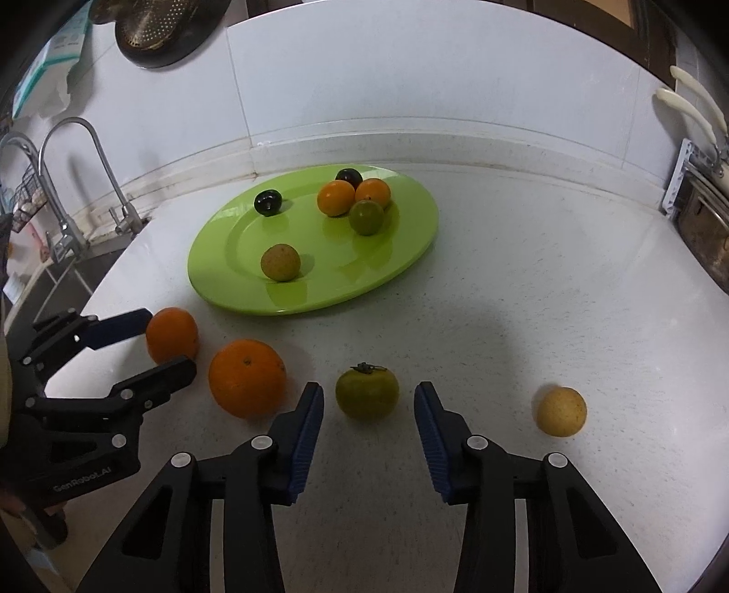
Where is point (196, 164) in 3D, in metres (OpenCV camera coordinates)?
(-0.274, -0.236, 0.338)

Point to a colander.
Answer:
(154,27)

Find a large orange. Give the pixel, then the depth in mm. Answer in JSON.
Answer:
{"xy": [171, 334], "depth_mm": 136}

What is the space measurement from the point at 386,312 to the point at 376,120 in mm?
277

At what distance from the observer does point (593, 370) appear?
0.431 feet

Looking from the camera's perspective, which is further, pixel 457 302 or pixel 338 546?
pixel 457 302

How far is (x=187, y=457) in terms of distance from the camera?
2.46 inches

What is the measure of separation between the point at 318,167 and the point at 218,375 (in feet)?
0.858

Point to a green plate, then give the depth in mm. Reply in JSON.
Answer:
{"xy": [213, 278], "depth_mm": 188}

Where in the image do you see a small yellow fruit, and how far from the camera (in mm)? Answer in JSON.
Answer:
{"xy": [562, 412], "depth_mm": 102}

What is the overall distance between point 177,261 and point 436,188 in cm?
28.4

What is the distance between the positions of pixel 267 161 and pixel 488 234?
0.311 meters

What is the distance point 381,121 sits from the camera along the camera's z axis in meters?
0.299

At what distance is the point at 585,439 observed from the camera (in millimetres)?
107

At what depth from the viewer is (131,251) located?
276 mm

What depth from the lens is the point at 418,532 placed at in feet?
0.309

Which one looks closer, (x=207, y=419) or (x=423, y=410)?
(x=423, y=410)

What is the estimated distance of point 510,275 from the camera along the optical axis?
187 mm

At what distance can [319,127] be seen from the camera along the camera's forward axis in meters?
0.311

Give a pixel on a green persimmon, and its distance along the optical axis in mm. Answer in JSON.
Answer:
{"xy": [367, 393], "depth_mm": 117}

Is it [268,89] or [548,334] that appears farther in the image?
[268,89]

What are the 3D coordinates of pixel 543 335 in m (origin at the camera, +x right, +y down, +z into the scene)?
(0.110, 0.014, 0.152)
